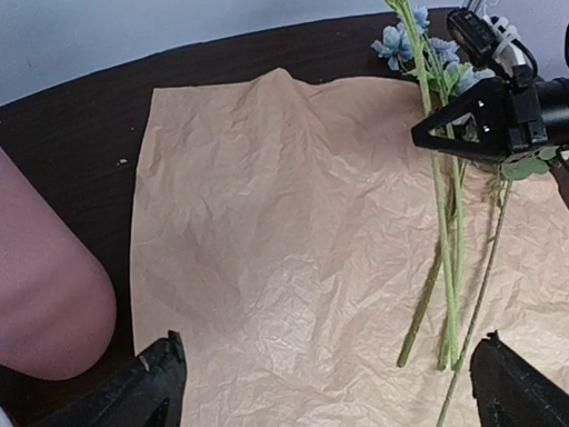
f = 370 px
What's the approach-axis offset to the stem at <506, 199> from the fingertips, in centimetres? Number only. 31.2
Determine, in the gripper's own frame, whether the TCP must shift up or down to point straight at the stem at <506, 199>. down
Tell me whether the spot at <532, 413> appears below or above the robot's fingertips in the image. below
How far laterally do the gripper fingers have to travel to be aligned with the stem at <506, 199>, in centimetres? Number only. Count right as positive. +21.9
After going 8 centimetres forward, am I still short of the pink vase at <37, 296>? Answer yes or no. no
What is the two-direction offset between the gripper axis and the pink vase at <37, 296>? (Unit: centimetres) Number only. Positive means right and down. (-16.5, +4.6)
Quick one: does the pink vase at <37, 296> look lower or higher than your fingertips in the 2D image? higher
